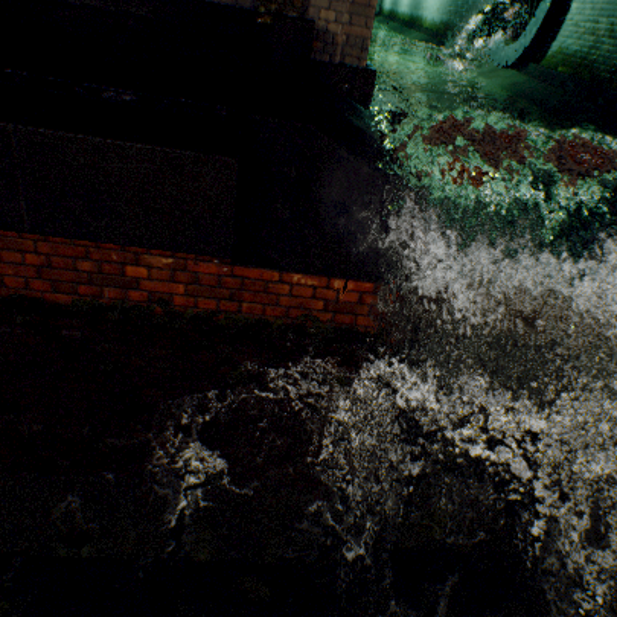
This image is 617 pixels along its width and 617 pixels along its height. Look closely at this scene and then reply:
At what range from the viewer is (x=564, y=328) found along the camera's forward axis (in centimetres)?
390

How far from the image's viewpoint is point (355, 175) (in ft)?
9.61

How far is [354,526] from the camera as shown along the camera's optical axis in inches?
199

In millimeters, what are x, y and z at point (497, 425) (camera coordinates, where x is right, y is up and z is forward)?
(1792, -1091, 4548)

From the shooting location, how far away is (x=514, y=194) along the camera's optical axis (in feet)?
13.5

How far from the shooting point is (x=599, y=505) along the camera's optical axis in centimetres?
490

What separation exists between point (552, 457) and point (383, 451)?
1.80 m

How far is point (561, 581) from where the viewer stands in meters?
5.49

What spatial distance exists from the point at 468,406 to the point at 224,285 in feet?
8.09

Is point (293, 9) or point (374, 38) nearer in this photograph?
point (293, 9)

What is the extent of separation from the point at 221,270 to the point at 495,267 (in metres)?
1.99

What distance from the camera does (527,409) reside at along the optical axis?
4425 millimetres

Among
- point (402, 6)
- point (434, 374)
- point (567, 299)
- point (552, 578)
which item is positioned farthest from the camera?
point (402, 6)

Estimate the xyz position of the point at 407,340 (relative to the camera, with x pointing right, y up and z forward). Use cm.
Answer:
(76, -23, 367)

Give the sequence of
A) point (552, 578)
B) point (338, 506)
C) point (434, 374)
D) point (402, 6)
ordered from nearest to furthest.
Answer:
point (434, 374)
point (338, 506)
point (552, 578)
point (402, 6)

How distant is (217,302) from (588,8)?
8100 millimetres

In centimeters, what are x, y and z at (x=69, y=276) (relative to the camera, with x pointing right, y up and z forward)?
(-160, 24, 349)

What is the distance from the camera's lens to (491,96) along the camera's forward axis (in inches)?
310

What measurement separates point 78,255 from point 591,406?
14.6ft

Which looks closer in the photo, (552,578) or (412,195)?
(412,195)

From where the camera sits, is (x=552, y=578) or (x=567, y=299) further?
(x=552, y=578)

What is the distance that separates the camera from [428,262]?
10.7 ft

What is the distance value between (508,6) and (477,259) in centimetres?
997
